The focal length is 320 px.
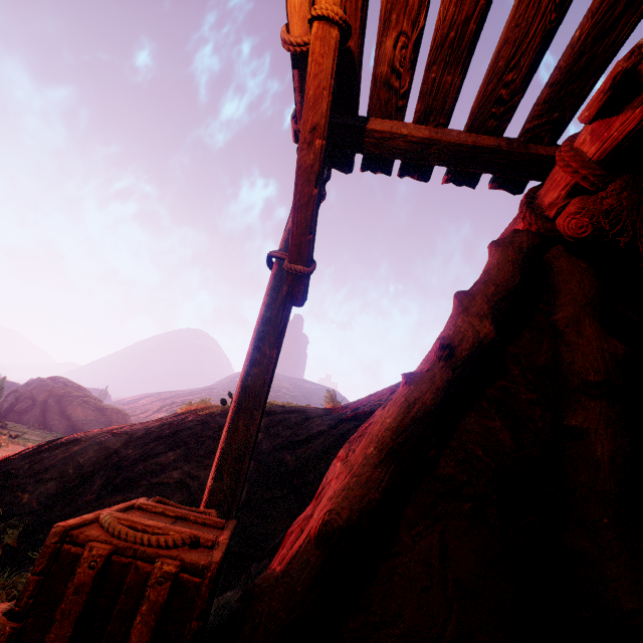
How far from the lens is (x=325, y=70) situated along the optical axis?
7.31 ft

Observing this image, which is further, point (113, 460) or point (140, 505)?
point (113, 460)

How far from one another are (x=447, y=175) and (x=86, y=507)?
539 cm

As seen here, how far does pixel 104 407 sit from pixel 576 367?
38106 mm

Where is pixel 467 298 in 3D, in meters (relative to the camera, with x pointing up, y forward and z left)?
(0.20, 2.81, -1.28)

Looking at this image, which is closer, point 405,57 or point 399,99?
point 405,57

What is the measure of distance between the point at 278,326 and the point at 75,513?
3.31 metres

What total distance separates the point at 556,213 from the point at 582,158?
1.49ft

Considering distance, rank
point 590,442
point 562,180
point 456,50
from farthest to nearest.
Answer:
point 562,180, point 456,50, point 590,442

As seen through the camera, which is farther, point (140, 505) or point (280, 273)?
point (280, 273)

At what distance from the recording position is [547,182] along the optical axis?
2.79m

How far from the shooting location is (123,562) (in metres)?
1.28

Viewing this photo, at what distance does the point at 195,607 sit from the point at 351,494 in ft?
3.48

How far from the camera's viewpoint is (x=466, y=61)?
2.42m

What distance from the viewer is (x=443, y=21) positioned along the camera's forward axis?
2244mm

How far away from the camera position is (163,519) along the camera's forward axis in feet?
6.00

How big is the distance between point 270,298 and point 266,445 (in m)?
2.71

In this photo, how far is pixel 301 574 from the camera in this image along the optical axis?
6.23ft

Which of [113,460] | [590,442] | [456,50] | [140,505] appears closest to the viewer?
[140,505]

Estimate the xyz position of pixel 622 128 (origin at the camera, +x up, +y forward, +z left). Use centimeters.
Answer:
(126, 210, -197)

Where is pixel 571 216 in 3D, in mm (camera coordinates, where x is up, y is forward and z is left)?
(843, 2582, -2005)

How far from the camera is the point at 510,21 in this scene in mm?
2164

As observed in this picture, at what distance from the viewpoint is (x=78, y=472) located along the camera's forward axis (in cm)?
421
